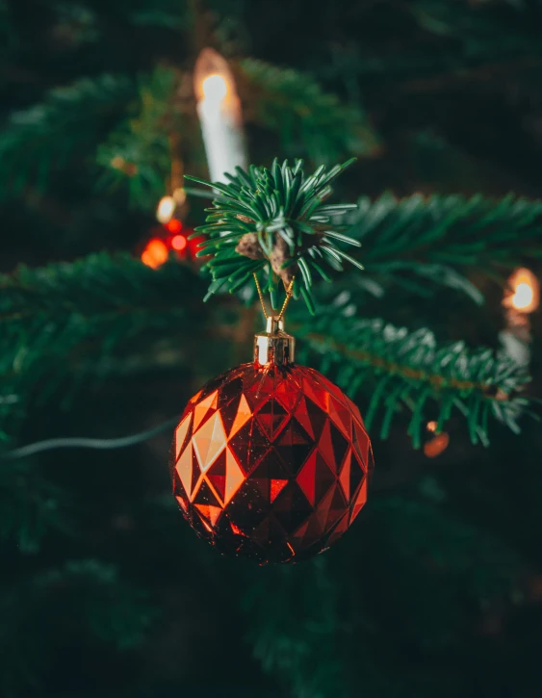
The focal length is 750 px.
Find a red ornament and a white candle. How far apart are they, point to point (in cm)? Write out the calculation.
Red ornament: at (271, 458), depth ≈ 21.1 cm
White candle: at (219, 116), depth ≈ 33.4 cm
Difference across the image ≈ 13.7 cm
Depth difference = 33.4 − 21.1 = 12.3 cm
Total distance = √(difference across the image² + depth difference²) = √(13.7² + 12.3²) = 18.4 cm
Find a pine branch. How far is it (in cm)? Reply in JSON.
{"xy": [412, 374], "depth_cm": 24.3}
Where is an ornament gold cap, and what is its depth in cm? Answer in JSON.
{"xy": [274, 344], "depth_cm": 22.4}
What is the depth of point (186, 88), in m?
0.378
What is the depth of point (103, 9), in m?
0.419
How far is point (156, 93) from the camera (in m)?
0.352
